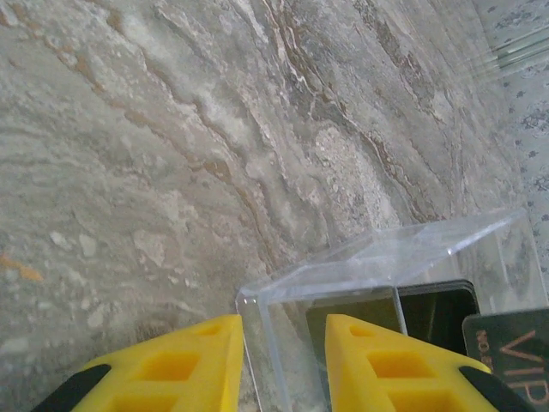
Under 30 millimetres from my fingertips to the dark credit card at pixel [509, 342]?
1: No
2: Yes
1
